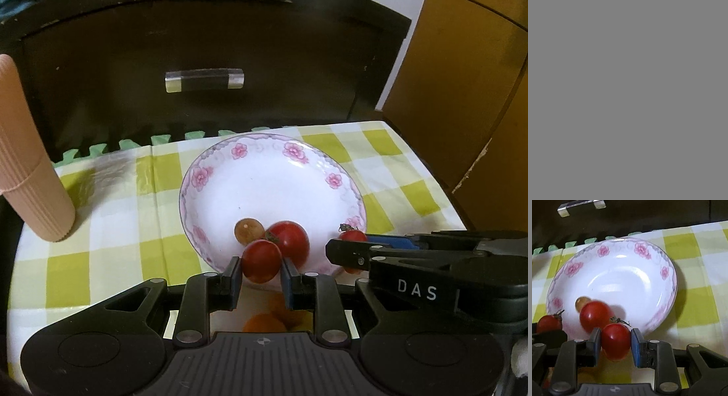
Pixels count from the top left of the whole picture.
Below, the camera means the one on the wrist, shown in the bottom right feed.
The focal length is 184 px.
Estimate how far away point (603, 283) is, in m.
0.278
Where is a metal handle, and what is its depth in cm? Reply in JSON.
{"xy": [599, 203], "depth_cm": 28.0}
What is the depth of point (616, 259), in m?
0.291
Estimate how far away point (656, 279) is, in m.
0.247
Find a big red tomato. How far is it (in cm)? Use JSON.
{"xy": [594, 316], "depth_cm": 20.3}
